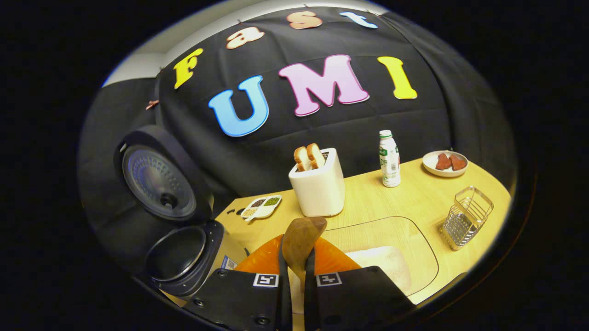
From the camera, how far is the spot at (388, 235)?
25.1 centimeters.

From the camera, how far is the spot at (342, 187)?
44.0 centimeters.

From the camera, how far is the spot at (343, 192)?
43.6 centimeters.

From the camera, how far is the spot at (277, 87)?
56.6 centimeters.

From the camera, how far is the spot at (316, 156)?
39.2 centimeters.

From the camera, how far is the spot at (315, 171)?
35.2 centimeters.

